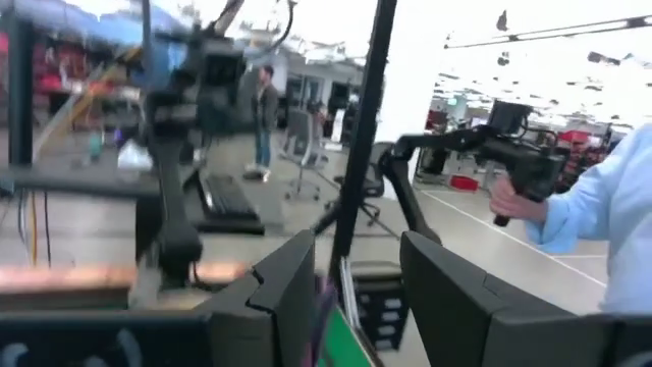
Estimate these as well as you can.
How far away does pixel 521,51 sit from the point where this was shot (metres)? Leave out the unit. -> 3.61
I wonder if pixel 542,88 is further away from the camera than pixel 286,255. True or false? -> true
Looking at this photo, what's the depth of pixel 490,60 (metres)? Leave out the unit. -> 3.71
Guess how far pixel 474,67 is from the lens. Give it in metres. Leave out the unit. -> 3.77
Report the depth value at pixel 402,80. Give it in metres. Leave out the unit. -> 3.60
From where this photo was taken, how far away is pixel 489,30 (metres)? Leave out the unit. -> 3.64
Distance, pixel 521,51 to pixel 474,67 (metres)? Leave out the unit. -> 0.50
